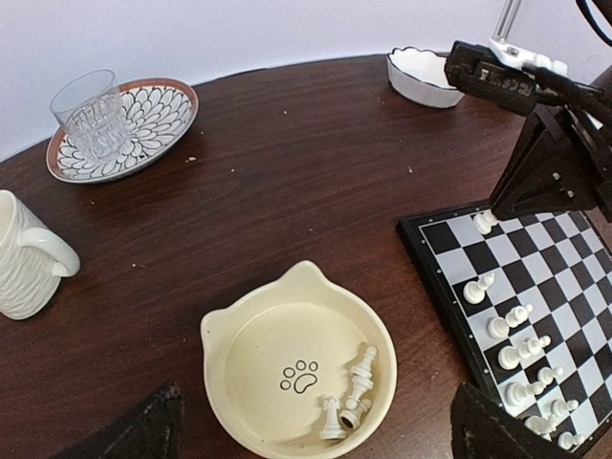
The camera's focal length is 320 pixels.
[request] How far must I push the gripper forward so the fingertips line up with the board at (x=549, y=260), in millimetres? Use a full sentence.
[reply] The forward offset of the board at (x=549, y=260) from the gripper's fingertips along the gripper's axis is 185 millimetres.
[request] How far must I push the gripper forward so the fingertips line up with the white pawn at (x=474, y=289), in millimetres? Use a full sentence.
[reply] The forward offset of the white pawn at (x=474, y=289) from the gripper's fingertips along the gripper's axis is 146 millimetres.
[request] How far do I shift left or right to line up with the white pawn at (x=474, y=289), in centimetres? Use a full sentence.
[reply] The sideways correction needed to align the end effector with the white pawn at (x=474, y=289) is 13.2 centimetres right.
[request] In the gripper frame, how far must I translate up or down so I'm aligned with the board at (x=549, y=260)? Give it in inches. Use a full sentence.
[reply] The up/down offset of the board at (x=549, y=260) from the tool axis, in the tool frame, is 2.0 inches down.
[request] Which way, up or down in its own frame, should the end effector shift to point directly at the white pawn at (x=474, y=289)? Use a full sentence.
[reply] In the gripper frame, the vertical direction toward the white pawn at (x=474, y=289) is down.
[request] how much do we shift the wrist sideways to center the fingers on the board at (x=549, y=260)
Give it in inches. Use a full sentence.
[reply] Laterally, the board at (x=549, y=260) lies away from the gripper tips by 9.7 inches right.
